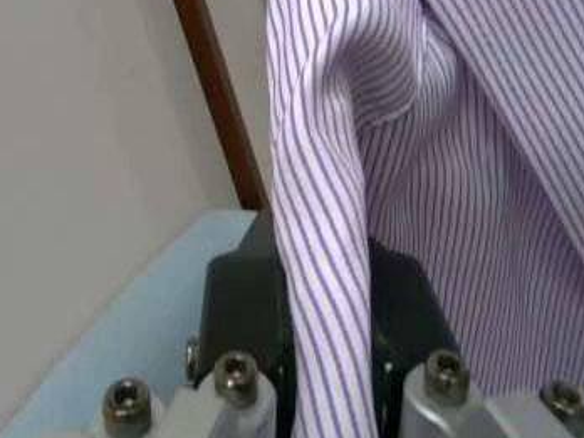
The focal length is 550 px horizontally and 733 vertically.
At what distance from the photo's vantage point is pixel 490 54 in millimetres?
157

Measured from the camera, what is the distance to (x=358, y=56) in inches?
5.52

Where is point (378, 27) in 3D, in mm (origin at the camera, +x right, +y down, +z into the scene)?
(21, -36, 139)

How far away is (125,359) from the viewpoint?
2.107 feet

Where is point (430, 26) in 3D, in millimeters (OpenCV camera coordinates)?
(39, -41, 158)

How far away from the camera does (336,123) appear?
13.0 cm

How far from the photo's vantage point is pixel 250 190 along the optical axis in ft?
3.35

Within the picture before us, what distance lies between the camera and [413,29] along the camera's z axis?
151mm

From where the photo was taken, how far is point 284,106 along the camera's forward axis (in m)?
0.13

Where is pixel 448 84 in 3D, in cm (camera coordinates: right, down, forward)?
(4.4, -2.8, 15.9)

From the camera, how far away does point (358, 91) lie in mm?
147

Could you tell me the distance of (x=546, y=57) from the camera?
0.16 meters
